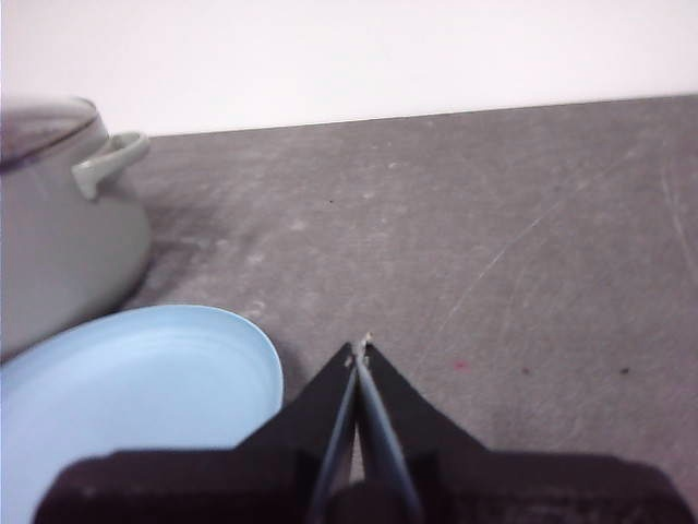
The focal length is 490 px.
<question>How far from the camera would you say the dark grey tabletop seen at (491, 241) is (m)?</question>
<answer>Approximately 0.407 m.</answer>
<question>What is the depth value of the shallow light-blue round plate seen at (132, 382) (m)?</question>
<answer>Approximately 0.318 m.</answer>
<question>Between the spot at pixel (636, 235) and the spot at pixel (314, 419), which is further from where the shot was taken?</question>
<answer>The spot at pixel (636, 235).</answer>
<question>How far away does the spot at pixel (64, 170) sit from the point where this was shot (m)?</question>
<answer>Approximately 0.325 m.</answer>
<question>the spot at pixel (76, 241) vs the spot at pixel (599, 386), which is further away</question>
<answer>The spot at pixel (76, 241).</answer>
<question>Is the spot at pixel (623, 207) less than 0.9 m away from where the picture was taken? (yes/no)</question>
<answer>Yes.</answer>
